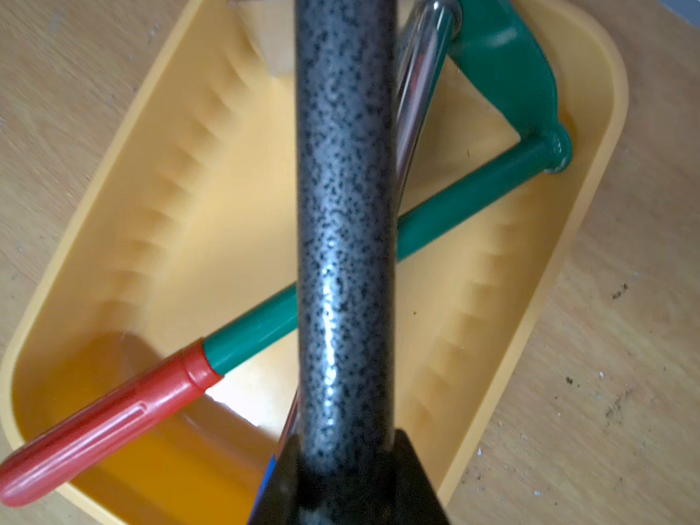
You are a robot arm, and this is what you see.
Q: Which is closest to the camera between the spot at [446, 386] and the spot at [460, 419]?
(A) the spot at [460, 419] (B) the spot at [446, 386]
A: A
Q: Checking: how far is the spot at [26, 493] from my camera right now?
(A) 8.8 centimetres (B) 29.4 centimetres (C) 53.6 centimetres (D) 16.1 centimetres
A: D
Q: Out of the spot at [121, 58] and the spot at [86, 232], which is closer in?
(A) the spot at [121, 58] (B) the spot at [86, 232]
A: B
Q: Next, the distance between the spot at [86, 232] and the spot at [460, 419].
(A) 3.3 centimetres (B) 23.2 centimetres (C) 6.3 centimetres (D) 12.1 centimetres
A: B
Q: Find which of the spot at [679, 456] and the spot at [563, 14] lies farther from the camera.
(A) the spot at [679, 456] (B) the spot at [563, 14]
A: A
Q: If I drew a straight line from the spot at [121, 58] to the spot at [26, 493], how long would it be?
(A) 15.9 centimetres (B) 28.0 centimetres
A: B
